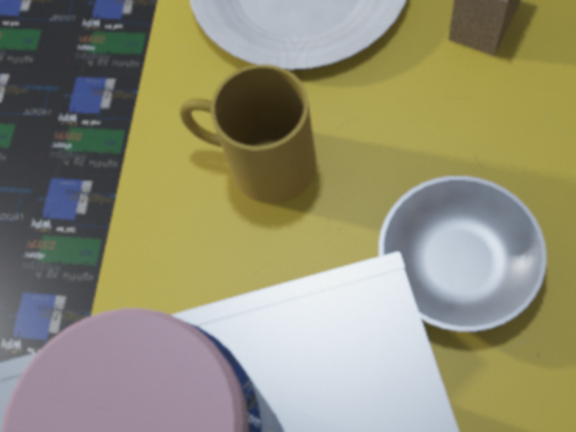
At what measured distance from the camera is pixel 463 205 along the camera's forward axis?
0.657 m

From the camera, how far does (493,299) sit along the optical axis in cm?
62.9

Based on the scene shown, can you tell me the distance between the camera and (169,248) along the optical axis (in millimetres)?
679

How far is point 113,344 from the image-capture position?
22.5cm

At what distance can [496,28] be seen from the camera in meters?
0.683
